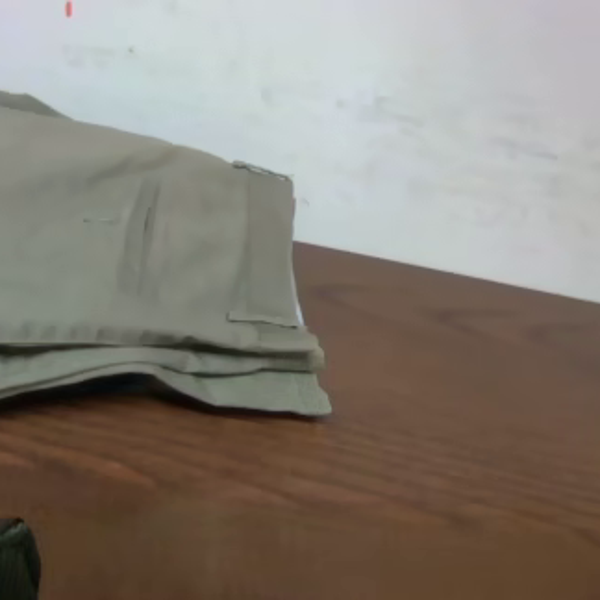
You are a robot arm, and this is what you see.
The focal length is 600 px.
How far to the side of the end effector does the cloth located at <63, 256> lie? 148 mm left
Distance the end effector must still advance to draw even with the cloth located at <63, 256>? 253 mm
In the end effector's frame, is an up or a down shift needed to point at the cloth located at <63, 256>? down
